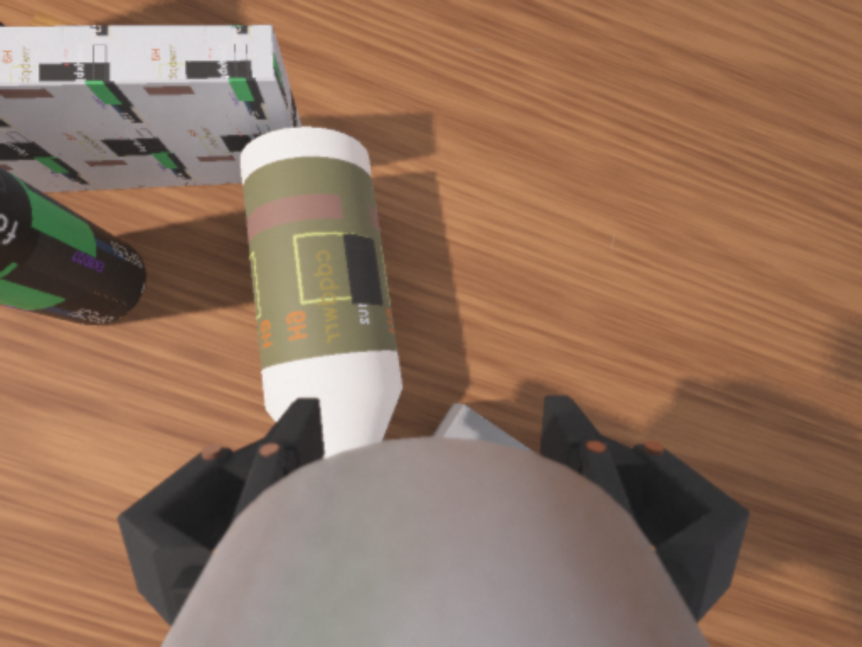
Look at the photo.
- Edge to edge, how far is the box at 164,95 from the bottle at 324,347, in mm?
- approximately 8mm
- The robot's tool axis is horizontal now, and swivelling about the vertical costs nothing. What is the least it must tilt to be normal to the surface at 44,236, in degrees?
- approximately 0°
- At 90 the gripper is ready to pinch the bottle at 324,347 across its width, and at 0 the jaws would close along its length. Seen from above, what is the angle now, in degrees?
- approximately 81°
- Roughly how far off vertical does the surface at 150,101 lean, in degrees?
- approximately 0°
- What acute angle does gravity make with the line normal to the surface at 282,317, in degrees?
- approximately 30°
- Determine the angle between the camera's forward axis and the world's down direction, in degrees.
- approximately 11°
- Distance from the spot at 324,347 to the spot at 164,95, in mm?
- approximately 131mm
